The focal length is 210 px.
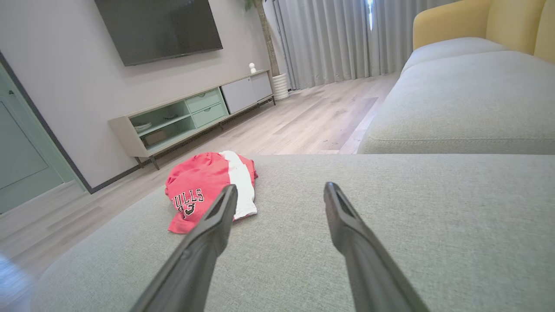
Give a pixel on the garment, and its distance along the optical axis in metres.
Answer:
(204, 186), 0.359 metres

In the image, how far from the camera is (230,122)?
2.857 meters

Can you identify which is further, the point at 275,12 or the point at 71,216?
the point at 275,12

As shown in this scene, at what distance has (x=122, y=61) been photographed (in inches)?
72.90

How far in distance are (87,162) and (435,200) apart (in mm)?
2306

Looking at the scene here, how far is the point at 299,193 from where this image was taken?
1.044ft

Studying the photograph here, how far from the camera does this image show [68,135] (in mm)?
1612

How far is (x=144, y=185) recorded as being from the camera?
1.633 meters

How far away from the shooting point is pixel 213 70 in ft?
8.646

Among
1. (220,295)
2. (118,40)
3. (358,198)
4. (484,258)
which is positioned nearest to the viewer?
(484,258)

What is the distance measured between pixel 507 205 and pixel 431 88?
0.616m

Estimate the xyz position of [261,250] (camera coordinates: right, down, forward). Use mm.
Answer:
(-19, 88, 242)

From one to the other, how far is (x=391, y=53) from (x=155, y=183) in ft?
11.030

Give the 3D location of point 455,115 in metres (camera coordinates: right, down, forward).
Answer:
(0.409, -0.135, 0.479)

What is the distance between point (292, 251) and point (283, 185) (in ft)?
0.460

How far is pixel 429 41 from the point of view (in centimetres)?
208.1

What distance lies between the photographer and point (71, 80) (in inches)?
62.79

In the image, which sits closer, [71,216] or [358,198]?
[358,198]
